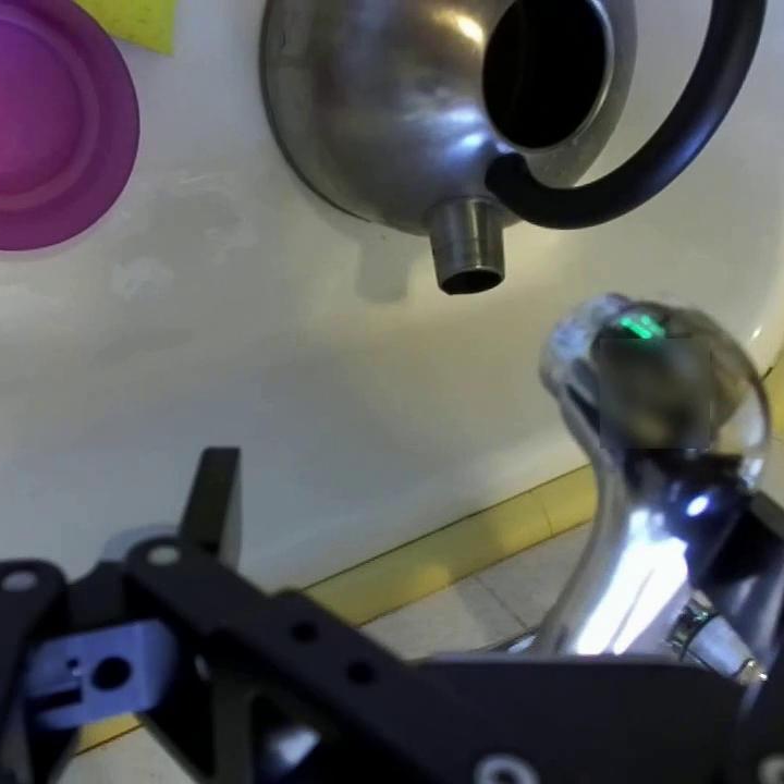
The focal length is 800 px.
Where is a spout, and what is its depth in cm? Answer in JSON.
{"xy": [463, 221], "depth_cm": 39.8}
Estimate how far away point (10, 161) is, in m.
0.399
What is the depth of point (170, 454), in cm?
50.0
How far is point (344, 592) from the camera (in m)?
0.407
